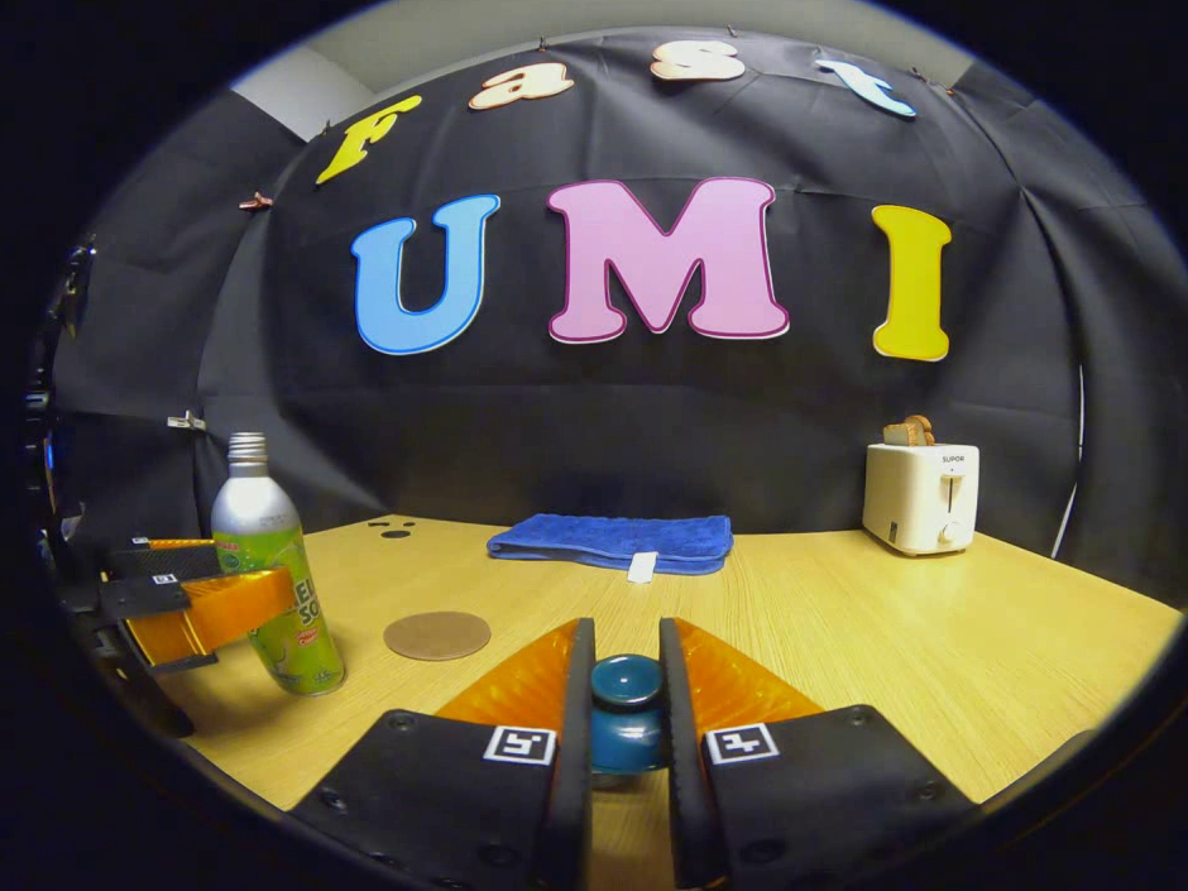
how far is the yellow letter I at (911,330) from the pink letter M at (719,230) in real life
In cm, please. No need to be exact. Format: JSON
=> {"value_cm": 37}
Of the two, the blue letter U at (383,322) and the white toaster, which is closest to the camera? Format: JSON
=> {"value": "white toaster"}
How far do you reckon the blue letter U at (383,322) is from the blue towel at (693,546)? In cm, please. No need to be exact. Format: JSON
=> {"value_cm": 70}
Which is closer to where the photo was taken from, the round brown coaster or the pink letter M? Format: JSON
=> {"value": "round brown coaster"}
